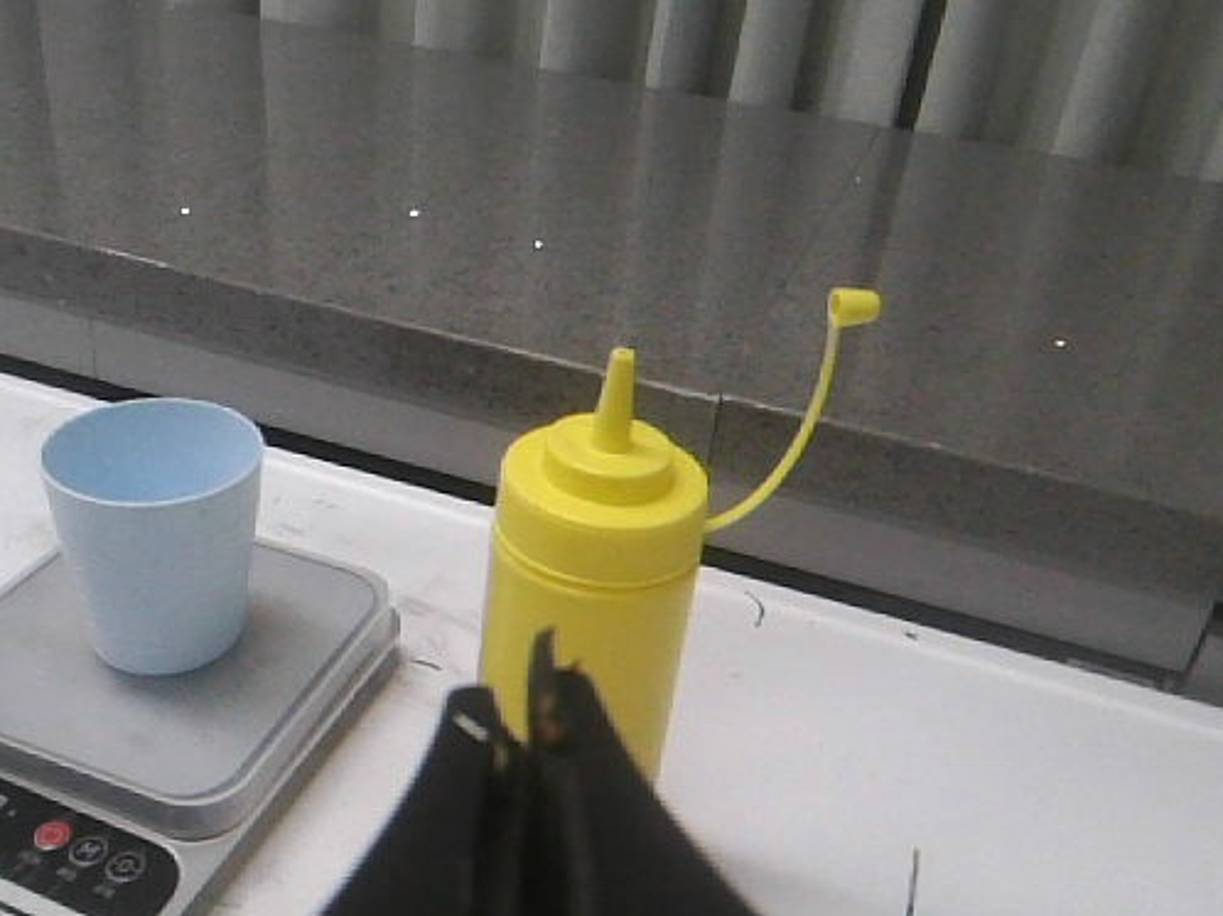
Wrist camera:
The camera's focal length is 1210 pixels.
Width across the cup near <151, 477>, please. I need it in centimeters.
approx. 6.3 cm
please estimate depth for the tall yellow plastic squeeze bottle near <597, 521>
I need it in centimeters.
approx. 34.3 cm
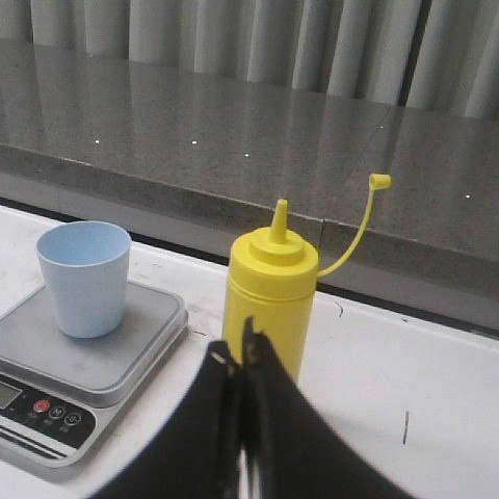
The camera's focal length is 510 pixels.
please estimate depth for the tall yellow plastic squeeze bottle near <273, 264>
I need it in centimeters.
approx. 34.8 cm
